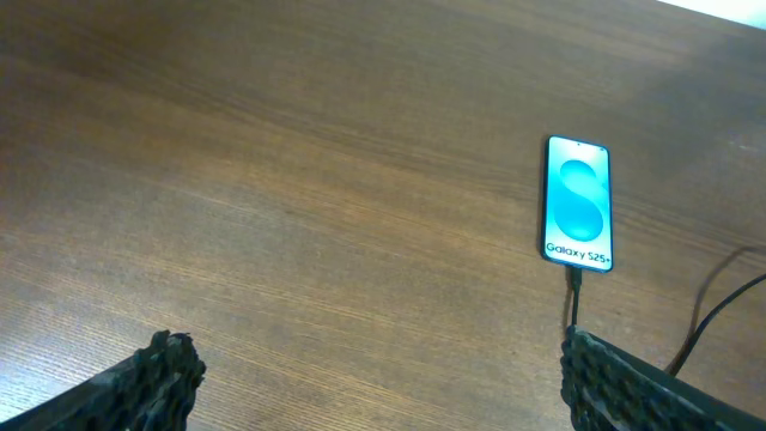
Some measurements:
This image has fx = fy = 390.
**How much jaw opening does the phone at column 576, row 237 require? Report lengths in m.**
I'd estimate 0.08 meters.

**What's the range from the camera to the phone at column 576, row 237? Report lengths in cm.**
Around 41 centimeters.

